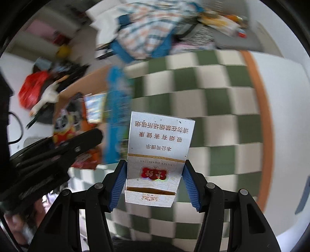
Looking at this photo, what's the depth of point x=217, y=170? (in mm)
274 mm
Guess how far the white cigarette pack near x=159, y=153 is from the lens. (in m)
0.109 m
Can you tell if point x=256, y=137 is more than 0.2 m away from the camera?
yes
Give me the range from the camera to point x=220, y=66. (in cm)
28.5 cm
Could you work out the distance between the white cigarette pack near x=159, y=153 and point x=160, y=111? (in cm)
24.7 cm
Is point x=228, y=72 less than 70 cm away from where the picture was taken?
yes
